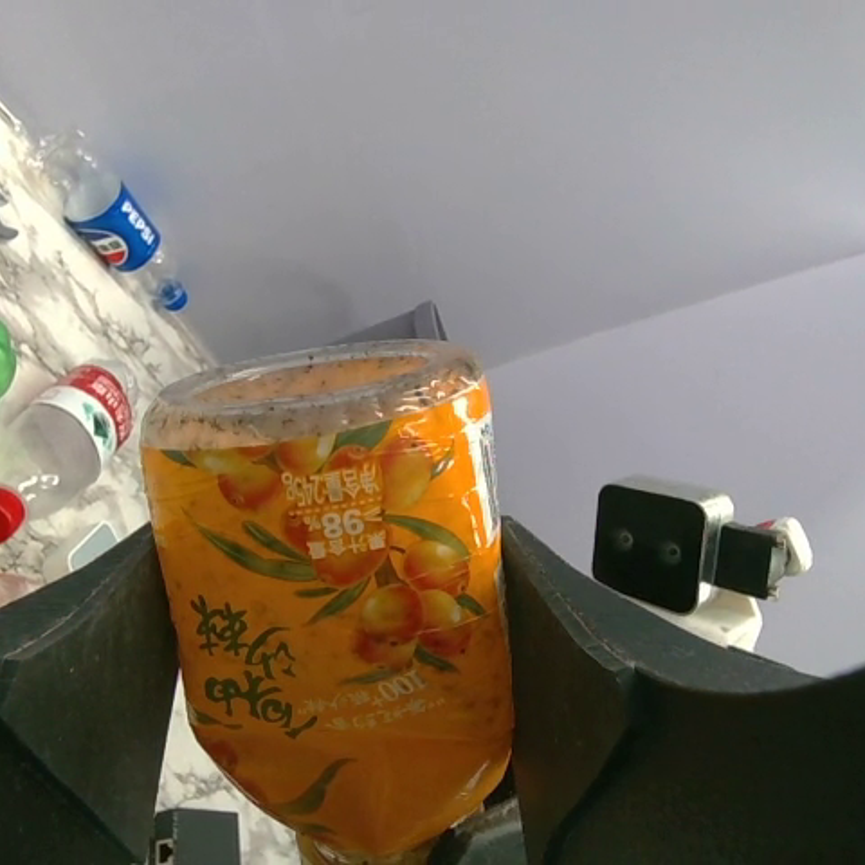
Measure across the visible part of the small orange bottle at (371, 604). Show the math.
Real size: about 5.4 cm
Edges: (173, 620), (500, 594)
Size in the image = sqrt((500 - 173)^2 + (620 - 594)^2) = 328 px
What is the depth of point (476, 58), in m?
0.656
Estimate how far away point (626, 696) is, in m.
0.069
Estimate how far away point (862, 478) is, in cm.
83.6
